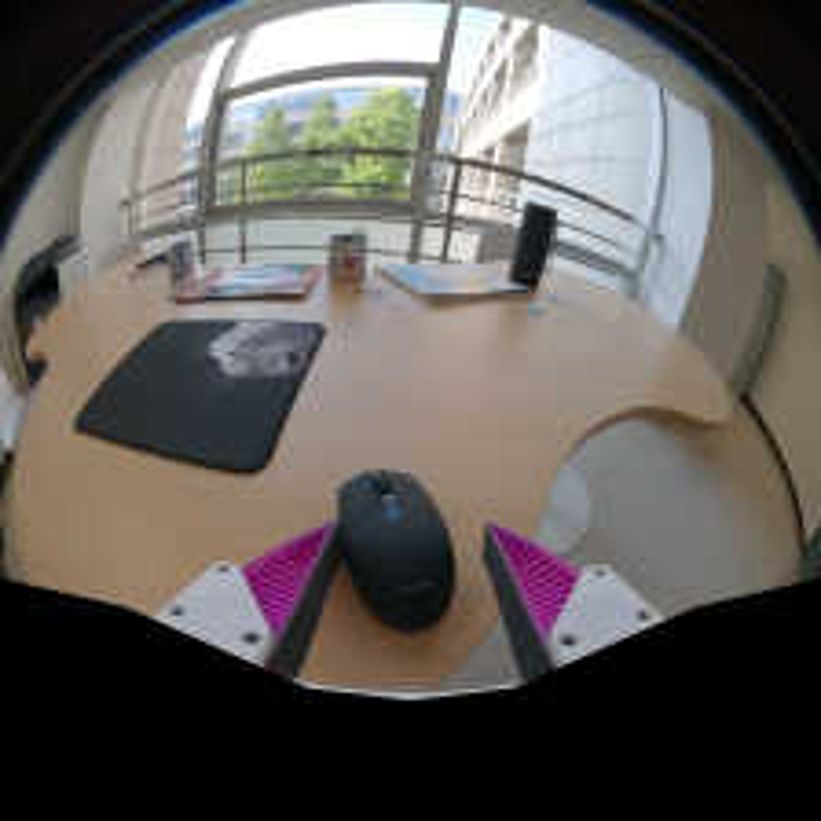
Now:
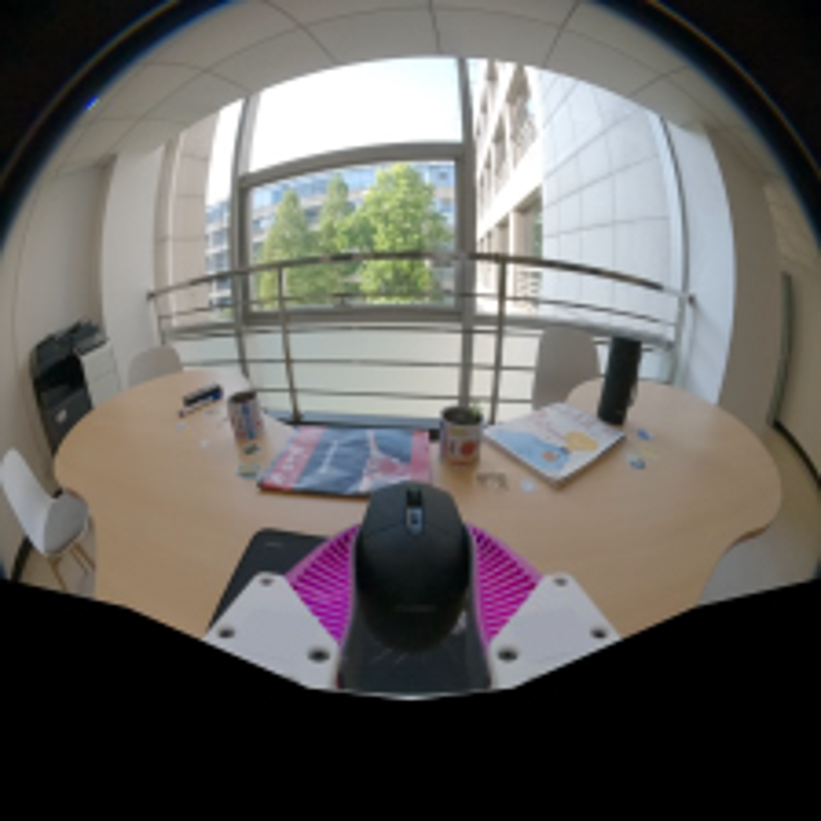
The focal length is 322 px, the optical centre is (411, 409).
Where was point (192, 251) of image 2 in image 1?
[168, 161]
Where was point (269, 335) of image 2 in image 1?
[228, 225]
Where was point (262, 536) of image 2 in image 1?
[162, 327]
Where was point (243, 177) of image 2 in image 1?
[224, 92]
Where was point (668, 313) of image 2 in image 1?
[634, 243]
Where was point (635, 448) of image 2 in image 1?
[540, 304]
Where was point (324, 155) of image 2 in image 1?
[303, 71]
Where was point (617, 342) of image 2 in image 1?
[529, 208]
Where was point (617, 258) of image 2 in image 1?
[590, 189]
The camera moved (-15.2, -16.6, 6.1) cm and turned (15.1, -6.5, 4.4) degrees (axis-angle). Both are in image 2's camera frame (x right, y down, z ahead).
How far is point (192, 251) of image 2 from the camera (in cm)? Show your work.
In image 1: (168, 161)
Lens distortion: too large to triangulate
Depth ≈ 200.9 cm
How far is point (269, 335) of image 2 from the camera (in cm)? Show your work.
In image 1: (228, 225)
Lens distortion: too large to triangulate
Depth ≈ 197.3 cm
